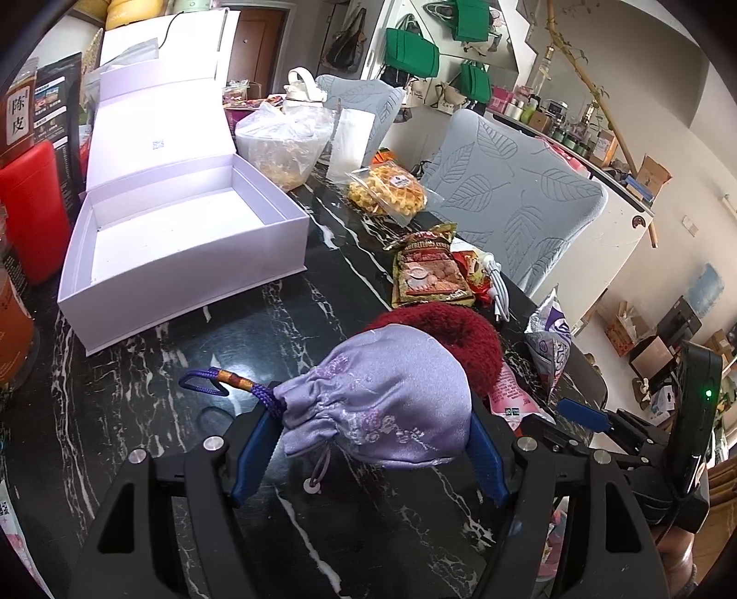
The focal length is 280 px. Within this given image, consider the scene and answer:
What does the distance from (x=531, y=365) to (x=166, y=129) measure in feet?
1.825

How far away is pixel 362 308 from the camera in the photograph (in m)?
0.252

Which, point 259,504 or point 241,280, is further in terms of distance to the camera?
point 241,280

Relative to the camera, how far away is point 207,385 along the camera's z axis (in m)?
0.165

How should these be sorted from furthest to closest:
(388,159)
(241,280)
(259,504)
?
1. (388,159)
2. (241,280)
3. (259,504)

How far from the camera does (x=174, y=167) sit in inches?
10.68

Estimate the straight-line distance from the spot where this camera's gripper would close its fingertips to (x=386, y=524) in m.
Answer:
0.091

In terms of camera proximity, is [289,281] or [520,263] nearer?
[289,281]

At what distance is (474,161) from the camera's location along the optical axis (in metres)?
0.587

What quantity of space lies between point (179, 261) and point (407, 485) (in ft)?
0.710

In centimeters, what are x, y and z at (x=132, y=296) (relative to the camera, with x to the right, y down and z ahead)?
(-17.0, -1.1, 15.3)

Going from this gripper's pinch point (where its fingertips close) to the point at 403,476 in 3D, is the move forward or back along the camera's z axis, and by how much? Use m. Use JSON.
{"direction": "forward", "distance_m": 0.026}

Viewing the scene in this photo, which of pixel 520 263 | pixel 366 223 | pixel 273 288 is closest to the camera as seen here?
pixel 273 288

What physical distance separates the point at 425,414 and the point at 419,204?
1.092 feet

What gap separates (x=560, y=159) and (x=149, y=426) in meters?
0.815

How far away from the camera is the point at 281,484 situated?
0.448ft

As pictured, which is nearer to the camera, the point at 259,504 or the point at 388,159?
the point at 259,504

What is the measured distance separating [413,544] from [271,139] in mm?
435

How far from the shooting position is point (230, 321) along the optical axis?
20.6 centimetres

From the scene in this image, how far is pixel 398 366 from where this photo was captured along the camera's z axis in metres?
0.094

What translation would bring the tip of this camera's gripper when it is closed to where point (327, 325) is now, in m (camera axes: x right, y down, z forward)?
(-0.032, -0.024, 0.097)

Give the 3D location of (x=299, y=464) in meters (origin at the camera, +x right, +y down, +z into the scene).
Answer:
(-0.040, 0.091, 0.148)

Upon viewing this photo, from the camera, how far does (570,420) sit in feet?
0.694

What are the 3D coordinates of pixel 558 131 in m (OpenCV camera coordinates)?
(1.078, -1.015, 1.073)

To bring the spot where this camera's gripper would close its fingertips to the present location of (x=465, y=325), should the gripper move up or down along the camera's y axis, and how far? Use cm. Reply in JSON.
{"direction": "up", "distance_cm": 2.5}

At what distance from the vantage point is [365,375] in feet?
0.302

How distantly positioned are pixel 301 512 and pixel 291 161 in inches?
15.18
